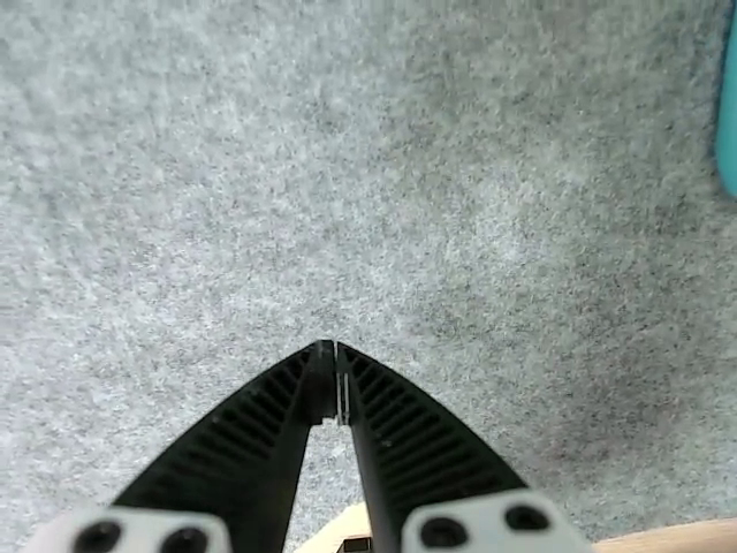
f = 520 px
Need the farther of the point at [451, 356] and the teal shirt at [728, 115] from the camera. The point at [451, 356].
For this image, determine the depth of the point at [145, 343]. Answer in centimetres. Roughly 19.3 cm from the viewpoint.
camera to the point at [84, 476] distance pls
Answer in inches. Roughly 9.0 in from the viewpoint.
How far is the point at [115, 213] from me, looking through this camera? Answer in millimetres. Estimated at 168 mm.
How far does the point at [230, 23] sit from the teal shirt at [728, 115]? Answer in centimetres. That's roughly 14.1 cm.
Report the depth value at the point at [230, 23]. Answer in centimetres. About 14.2 cm.
